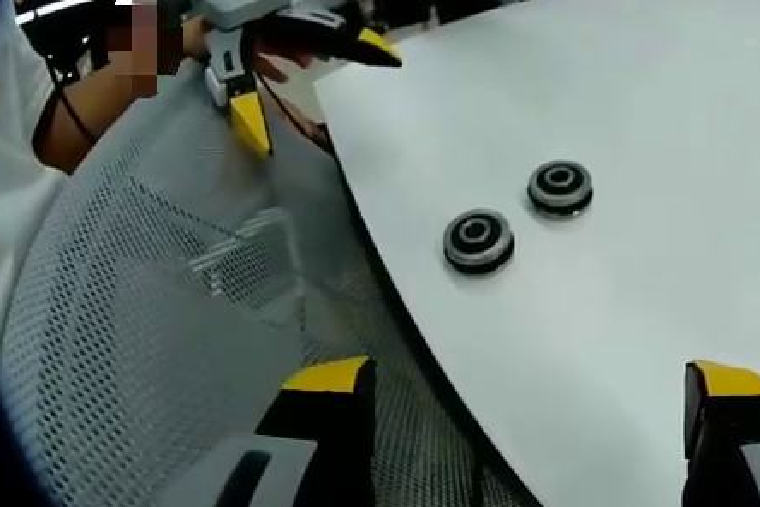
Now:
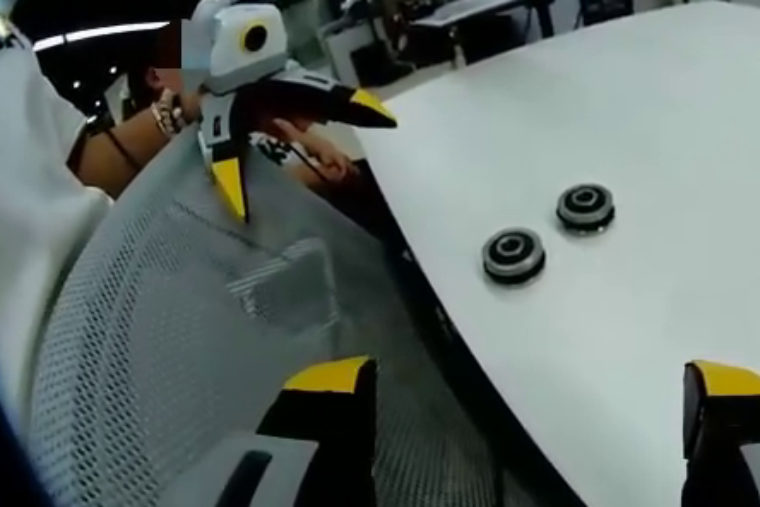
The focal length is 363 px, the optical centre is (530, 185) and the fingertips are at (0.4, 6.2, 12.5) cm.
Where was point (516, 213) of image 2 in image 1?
[482, 193]
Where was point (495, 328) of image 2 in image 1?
[460, 321]
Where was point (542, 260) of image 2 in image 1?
[510, 247]
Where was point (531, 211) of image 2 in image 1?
[500, 191]
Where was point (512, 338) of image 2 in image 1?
[480, 332]
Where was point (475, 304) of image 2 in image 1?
[436, 295]
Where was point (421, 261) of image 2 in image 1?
[378, 245]
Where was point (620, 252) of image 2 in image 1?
[596, 238]
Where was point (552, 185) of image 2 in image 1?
[523, 163]
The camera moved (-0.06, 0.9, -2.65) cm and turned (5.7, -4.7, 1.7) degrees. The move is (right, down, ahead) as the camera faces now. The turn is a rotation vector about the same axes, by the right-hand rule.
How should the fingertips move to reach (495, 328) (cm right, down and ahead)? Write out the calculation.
Match in image 1: (460, 321)
Lens distortion: small
Without the rotation = (460, 321) rotated by (-5.7, 4.7, -1.7) degrees = (493, 364)
Shift in y = 364 - 328 = 36 px
Pixels from centre = 364 - 185 = 179 px
Depth = (focal length × move down - pixels from centre × move ahead) / shift = (363 × 0.9 - 179 × (-2.65)) / 36 = (326.7 - (-474.35)) / 36 = 801.05 / 36 = 22.3 cm
Right of the camera ≈ -2.2 cm
Down from the camera ≈ 9.3 cm
Offset = (right, down, depth) - fingertips = (-2.2, 9.3, 22.3) - (0.4, 6.2, 12.5) = (-2.6, 3.1, 9.8) cm
Between the fingers? no
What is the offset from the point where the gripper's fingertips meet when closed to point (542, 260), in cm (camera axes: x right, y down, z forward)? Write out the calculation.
Match in image 1: (510, 247)
Lens distortion: small
Without the rotation = (510, 247) rotated by (-5.7, 4.7, -1.7) degrees = (542, 285)
Shift in y = 285 - 260 = 25 px
Pixels from centre = 285 - 185 = 100 px
Depth = (focal length × move down - pixels from centre × move ahead) / shift = (363 × 0.9 - 100 × (-2.65)) / 25 = (326.7 - (-265)) / 25 = 591.7 / 25 = 23.7 cm
Right of the camera = (x - centre x) × depth / focal length = (542 - 530) × 23.7 / 363 = 0.8 cm
Down from the camera = (y - centre y) × depth / focal length = (260 - 185) × 23.7 / 363 = 4.9 cm
Offset = (right, down, depth) - fingertips = (0.8, 4.9, 23.7) - (0.4, 6.2, 12.5) = (0.4, -1.3, 11.2) cm
Between the fingers? no
